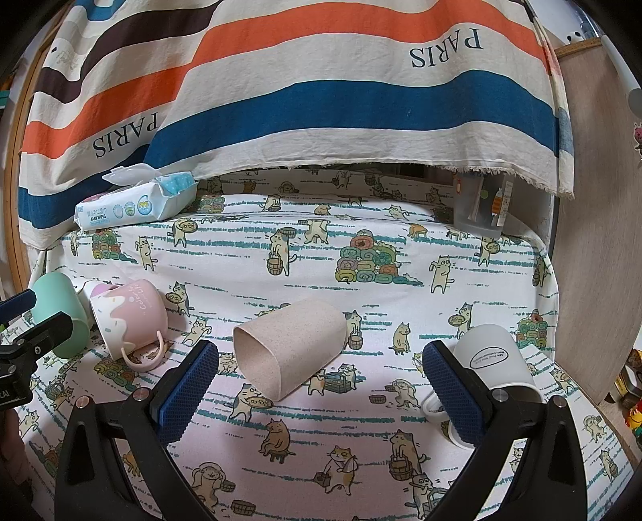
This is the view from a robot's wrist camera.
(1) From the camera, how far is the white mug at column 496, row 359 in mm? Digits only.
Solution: 156
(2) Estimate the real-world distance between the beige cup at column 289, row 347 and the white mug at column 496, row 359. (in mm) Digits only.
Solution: 178
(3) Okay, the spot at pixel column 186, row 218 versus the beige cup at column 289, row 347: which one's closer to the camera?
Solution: beige cup at column 289, row 347
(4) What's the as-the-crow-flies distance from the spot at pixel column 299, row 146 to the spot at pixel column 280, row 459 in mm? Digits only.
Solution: 323
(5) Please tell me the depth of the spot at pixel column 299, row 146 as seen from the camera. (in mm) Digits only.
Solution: 273
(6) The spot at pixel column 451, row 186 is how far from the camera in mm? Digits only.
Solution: 400
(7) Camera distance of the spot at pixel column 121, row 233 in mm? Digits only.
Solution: 272
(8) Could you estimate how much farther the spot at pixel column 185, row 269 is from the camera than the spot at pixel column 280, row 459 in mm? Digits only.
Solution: 136
